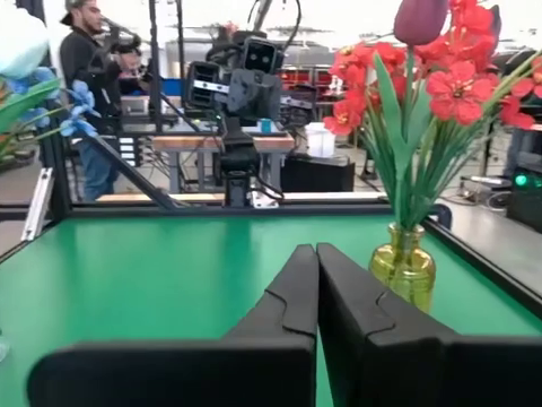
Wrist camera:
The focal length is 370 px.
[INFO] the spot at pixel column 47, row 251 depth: 595 mm.
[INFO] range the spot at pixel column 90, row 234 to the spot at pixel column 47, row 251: 81 mm.
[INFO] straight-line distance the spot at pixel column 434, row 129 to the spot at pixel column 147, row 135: 2005 mm.
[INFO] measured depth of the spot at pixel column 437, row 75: 222 mm.
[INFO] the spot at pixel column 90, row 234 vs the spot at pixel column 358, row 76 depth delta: 370 mm.
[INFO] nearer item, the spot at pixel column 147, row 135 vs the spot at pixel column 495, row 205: The spot at pixel column 147, row 135.
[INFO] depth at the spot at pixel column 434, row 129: 298 mm.
